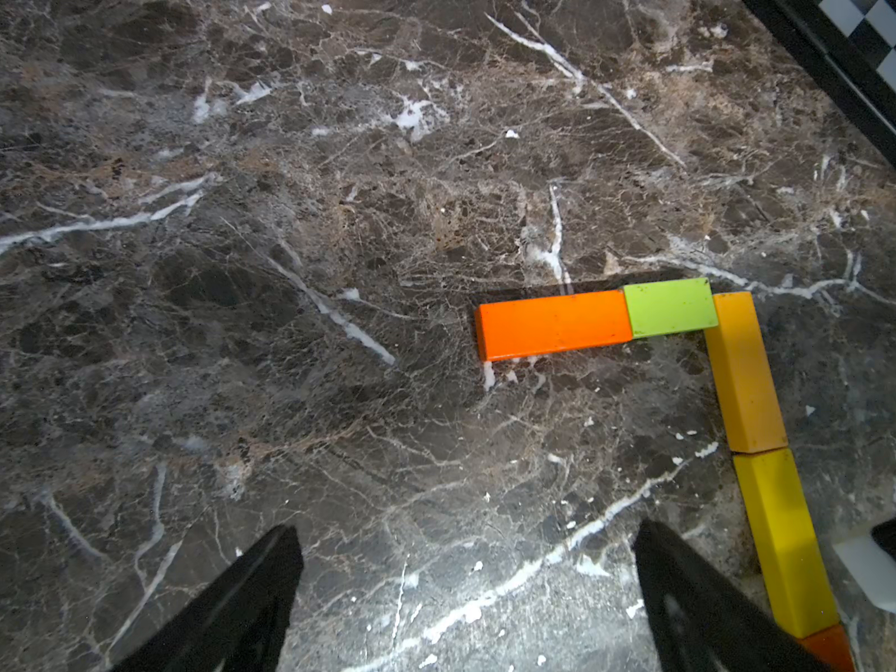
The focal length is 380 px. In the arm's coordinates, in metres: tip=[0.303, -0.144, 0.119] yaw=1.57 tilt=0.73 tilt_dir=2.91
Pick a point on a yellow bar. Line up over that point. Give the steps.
Yellow bar: pixel (783, 530)
Where the gripper would land: (421, 480)
Offset right in the image ≈ 0.205 m
Offset up in the image ≈ -0.030 m
Image right, in the arm's axes = (cos(yaw), sin(yaw)) = (cos(1.57), sin(1.57)) = (0.001, 1.000)
Image up, in the arm's axes = (-sin(yaw), cos(yaw)) = (-1.000, 0.001)
Move = offset right × image right + offset up × image up = 0.205 × (0.001, 1.000) + (-0.030) × (-1.000, 0.001) = (0.030, 0.205) m
New position = tip + move = (0.303, -0.144) + (0.030, 0.205) = (0.333, 0.061) m
Distance to move = √(0.030² + 0.205²) = 0.207 m
Lined up before moving (within 0.02 m)? 0.207 ≥ 0.02, so no
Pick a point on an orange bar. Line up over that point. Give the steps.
Orange bar: pixel (547, 325)
Where the gripper would land: (421, 480)
Offset right in the image ≈ 0.067 m
Offset up in the image ≈ 0.076 m
Image right, in the arm's axes = (cos(yaw), sin(yaw)) = (cos(1.57), sin(1.57)) = (0.001, 1.000)
Image up, in the arm's axes = (-sin(yaw), cos(yaw)) = (-1.000, 0.001)
Move = offset right × image right + offset up × image up = 0.067 × (0.001, 1.000) + 0.076 × (-1.000, 0.001) = (-0.076, 0.067) m
New position = tip + move = (0.303, -0.144) + (-0.076, 0.067) = (0.227, -0.077) m
Distance to move = √((-0.076)² + 0.067²) = 0.101 m
Lined up before moving (within 0.02 m)? 0.101 ≥ 0.02, so no
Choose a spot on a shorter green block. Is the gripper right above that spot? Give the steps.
Shorter green block: pixel (671, 306)
Where the gripper would land: (421, 480)
Offset right in the image ≈ 0.146 m
Offset up in the image ≈ 0.090 m
Image right, in the arm's axes = (cos(yaw), sin(yaw)) = (cos(1.57), sin(1.57)) = (0.001, 1.000)
Image up, in the arm's axes = (-sin(yaw), cos(yaw)) = (-1.000, 0.001)
Move = offset right × image right + offset up × image up = 0.146 × (0.001, 1.000) + 0.090 × (-1.000, 0.001) = (-0.090, 0.146) m
New position = tip + move = (0.303, -0.144) + (-0.090, 0.146) = (0.213, 0.002) m
Distance to move = √((-0.090)² + 0.146²) = 0.172 m
Lined up (within 0.02 m)? 0.172 ≥ 0.02, so no
